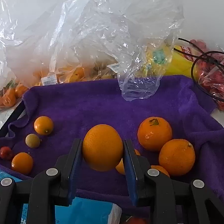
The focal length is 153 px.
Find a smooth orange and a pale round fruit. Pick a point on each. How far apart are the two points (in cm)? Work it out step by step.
Smooth orange: at (103, 146), depth ≈ 10.3 cm
Pale round fruit: at (32, 141), depth ≈ 22.5 cm
Gap across the image ≈ 11.8 cm
Depth gap = 22.5 − 10.3 = 12.2 cm
Straight-line distance = √(gap across the image² + depth gap²) = √(11.8² + 12.2²) = 17.0 cm
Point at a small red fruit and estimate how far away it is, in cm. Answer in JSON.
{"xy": [5, 152], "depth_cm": 21.3}
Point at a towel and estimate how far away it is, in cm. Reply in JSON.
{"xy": [99, 104], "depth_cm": 28.4}
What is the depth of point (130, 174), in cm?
8.3
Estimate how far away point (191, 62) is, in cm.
26.3
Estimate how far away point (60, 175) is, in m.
0.076
